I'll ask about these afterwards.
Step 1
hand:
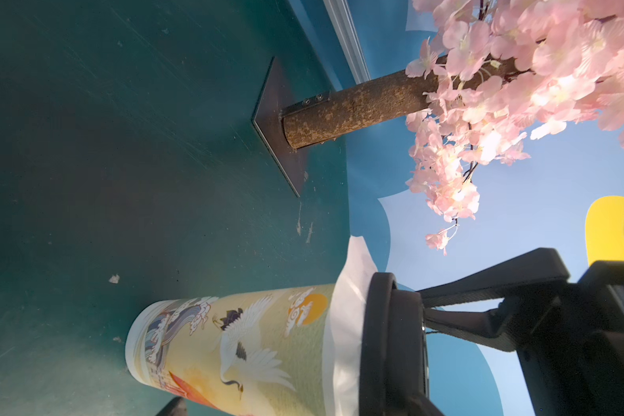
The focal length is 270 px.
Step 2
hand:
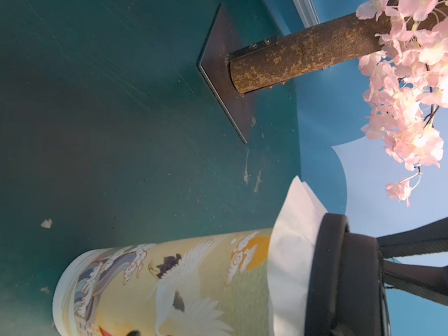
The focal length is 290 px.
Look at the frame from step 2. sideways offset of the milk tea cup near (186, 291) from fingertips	left: 23 millimeters
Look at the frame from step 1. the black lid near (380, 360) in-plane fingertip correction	right: 30 millimeters / up: 3 millimeters
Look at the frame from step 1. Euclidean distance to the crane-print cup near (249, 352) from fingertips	44 millimeters
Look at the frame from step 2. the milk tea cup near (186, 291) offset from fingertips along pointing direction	28 millimeters
